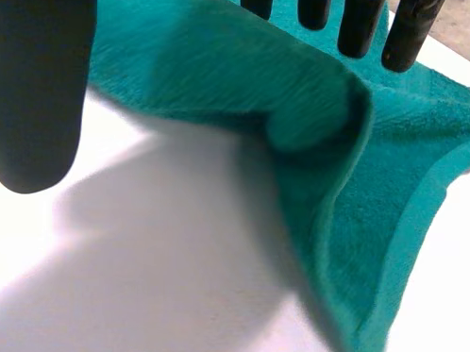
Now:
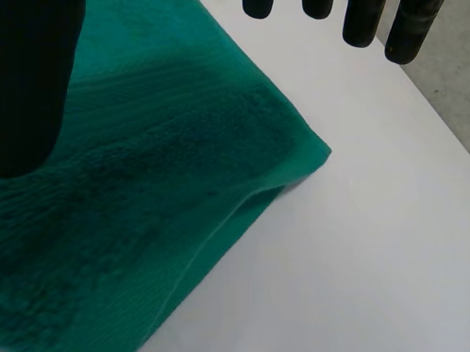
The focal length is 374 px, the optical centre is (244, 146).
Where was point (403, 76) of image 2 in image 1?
out of view
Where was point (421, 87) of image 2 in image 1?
out of view
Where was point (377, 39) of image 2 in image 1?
[466, 60]
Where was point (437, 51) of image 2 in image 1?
out of view
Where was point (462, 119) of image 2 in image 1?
out of view
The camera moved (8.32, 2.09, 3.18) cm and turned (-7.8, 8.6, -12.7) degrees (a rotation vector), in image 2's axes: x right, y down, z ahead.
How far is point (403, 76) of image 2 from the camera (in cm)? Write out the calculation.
Same point in image 1: out of view, so can't triangulate
Depth by eye ~ 55.1 cm
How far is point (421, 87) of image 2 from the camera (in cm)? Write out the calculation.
Same point in image 1: out of view, so can't triangulate
Depth by eye ~ 57.1 cm
